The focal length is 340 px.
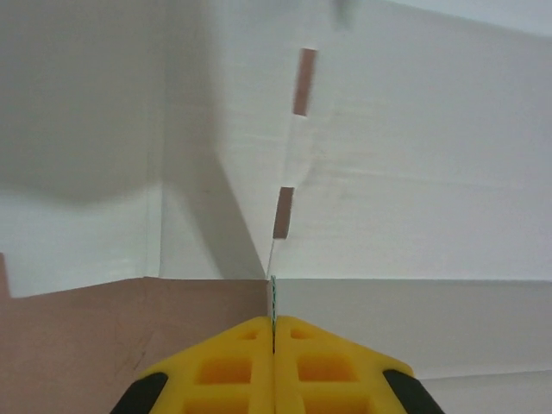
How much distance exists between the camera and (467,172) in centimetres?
16.8

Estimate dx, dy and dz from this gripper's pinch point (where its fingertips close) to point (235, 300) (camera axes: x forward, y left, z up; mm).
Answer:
(64, 17, -8)

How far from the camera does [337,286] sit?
161 mm

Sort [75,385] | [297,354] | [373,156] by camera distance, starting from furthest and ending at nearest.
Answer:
1. [373,156]
2. [75,385]
3. [297,354]

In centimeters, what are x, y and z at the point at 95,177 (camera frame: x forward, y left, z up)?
(13.5, 7.1, 1.2)

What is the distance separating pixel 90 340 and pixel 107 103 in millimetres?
95

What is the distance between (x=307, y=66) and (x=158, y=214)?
90mm

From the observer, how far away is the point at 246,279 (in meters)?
0.157

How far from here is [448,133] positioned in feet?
0.537

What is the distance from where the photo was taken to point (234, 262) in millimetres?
154

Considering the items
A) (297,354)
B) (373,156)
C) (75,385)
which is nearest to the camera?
(297,354)

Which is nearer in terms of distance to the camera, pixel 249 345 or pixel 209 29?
pixel 249 345

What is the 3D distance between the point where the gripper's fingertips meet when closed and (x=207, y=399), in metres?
0.037

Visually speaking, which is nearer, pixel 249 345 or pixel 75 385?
pixel 249 345

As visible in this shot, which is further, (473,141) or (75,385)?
(473,141)

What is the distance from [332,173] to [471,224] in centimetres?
8.0

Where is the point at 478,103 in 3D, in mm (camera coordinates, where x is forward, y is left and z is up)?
(165, -102, 51)

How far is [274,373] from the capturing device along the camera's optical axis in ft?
0.205

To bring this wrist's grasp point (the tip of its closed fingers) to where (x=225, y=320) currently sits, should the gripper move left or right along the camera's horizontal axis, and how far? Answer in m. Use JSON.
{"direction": "left", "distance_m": 0.021}

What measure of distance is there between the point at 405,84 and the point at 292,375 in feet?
0.464

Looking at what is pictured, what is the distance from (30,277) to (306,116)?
5.20 inches

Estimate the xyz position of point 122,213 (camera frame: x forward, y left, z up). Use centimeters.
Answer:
(14.0, 6.1, -0.2)

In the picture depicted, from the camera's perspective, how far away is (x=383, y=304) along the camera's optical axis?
0.166m

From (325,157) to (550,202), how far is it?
0.425 ft

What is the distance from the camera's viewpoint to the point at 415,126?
6.29 inches

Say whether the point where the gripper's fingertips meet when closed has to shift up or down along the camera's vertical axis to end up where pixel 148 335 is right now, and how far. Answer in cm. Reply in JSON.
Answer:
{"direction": "down", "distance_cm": 1.8}

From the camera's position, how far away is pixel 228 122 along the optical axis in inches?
5.63
